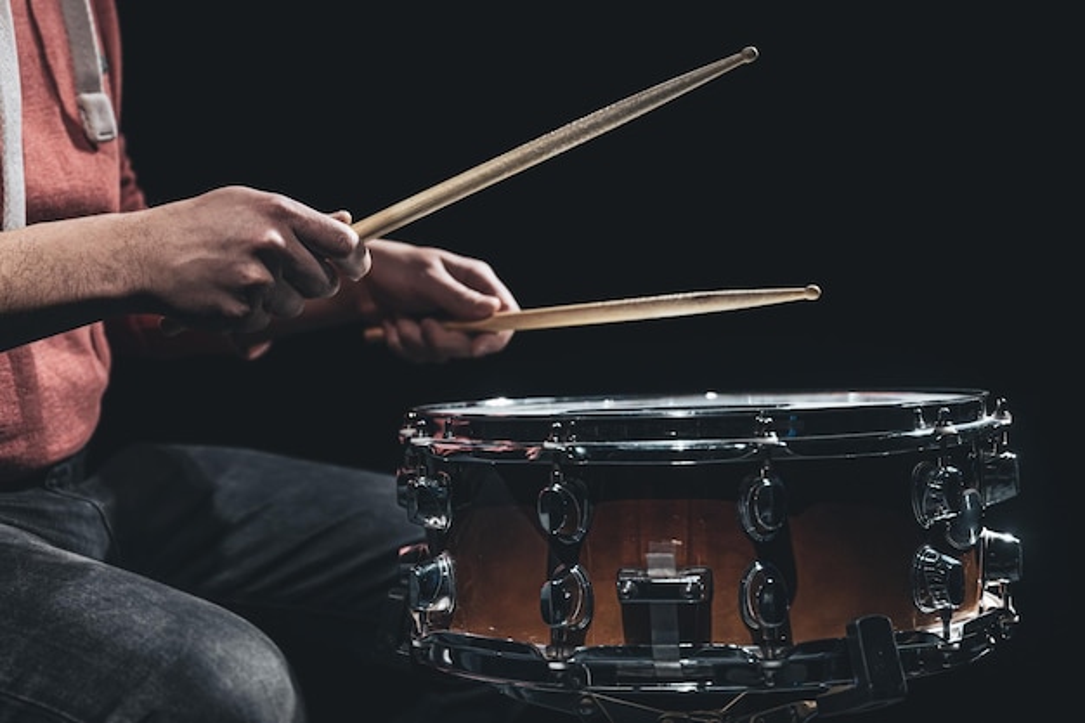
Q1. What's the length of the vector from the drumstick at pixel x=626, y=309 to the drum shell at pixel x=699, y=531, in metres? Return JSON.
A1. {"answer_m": 0.22}

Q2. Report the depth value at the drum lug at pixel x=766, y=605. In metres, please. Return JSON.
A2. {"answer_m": 1.26}

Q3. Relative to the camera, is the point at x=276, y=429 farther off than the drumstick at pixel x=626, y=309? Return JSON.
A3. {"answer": true}

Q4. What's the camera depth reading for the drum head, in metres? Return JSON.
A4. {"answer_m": 1.27}

